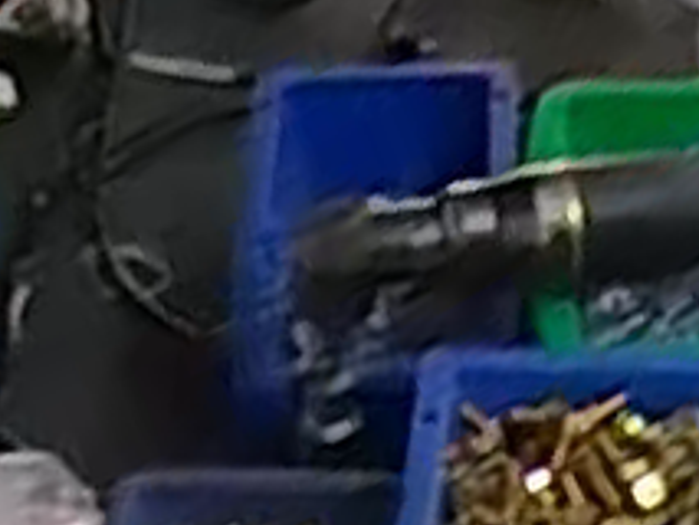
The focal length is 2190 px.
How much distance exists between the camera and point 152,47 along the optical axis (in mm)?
990

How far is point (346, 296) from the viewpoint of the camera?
0.704m

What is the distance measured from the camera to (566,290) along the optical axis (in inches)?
28.28

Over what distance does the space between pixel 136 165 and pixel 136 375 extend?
12.2 centimetres

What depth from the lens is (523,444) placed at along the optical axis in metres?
0.663

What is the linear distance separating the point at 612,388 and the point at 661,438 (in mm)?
25

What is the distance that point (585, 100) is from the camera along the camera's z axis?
32.68 inches

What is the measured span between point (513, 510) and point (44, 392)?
28.3cm

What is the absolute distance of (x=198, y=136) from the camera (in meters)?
0.968

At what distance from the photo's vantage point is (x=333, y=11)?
3.551ft

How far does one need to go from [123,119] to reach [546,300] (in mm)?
291

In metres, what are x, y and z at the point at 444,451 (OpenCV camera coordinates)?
(0.029, 0.058, 0.667)

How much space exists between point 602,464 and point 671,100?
9.11 inches

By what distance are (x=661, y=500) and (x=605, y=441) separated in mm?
29

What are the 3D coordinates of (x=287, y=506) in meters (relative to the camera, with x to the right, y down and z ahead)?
(-0.019, 0.077, 0.688)

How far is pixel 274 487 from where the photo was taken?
68.9 cm

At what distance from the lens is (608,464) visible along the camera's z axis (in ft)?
2.134

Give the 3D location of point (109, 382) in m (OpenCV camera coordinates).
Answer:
(-0.094, 0.047, 0.867)
